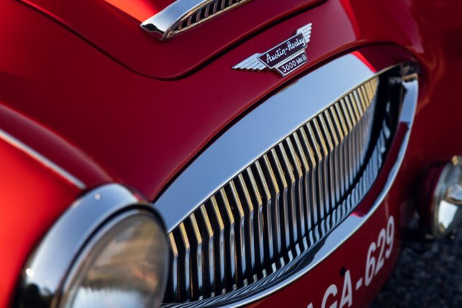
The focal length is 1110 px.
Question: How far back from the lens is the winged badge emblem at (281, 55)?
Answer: Roughly 158.0 cm from the viewpoint.

